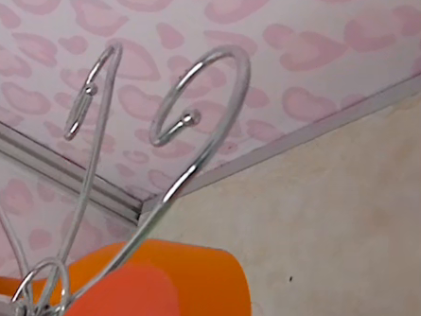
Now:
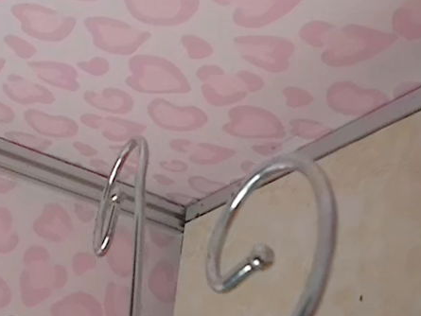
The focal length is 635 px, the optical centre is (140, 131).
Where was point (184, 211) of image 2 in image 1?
[141, 205]
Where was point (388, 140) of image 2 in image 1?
[331, 142]
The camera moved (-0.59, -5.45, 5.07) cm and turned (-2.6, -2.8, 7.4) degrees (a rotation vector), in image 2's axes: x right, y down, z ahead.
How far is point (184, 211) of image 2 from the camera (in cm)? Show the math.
Match in image 1: (141, 205)
Lens distortion: small, but non-square pixels can throw off triangulation
Depth ~ 98.6 cm
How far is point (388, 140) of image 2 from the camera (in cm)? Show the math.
Match in image 1: (331, 142)
Lens distortion: small
Corrected for the turn = (331, 142) rotated by (2.6, 2.8, -7.4) degrees = (363, 86)
Shift in y = 86 - 140 = -54 px
Pixels from centre = 86 - 131 = -45 px
Depth = (focal length * move down - pixels from centre * move ahead) / shift = (635 * (-5.45) - (-45) * 5.07) / (-54) = (-3460.75 - (-228.15)) / (-54) = -3232.6 / (-54) = 59.9 cm
